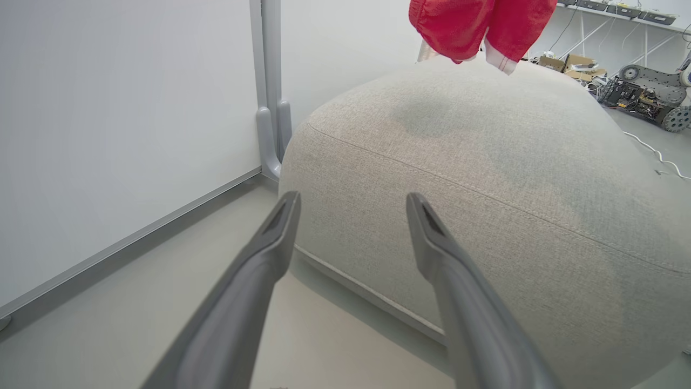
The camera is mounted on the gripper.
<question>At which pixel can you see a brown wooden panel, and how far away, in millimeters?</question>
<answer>Not visible.</answer>
<question>Find the seat. Give the pixel, then the depth in millimeters.</question>
<answer>(486, 162), 313 millimetres</answer>
<question>how far is point (307, 161) from the white wall panel @ (107, 107) in real life
I need it in millimeters.</question>
<answer>Approximately 312 millimetres.</answer>
<question>Which object has the greater depth, point (205, 76) or point (503, 121)?</question>
<answer>Point (205, 76).</answer>
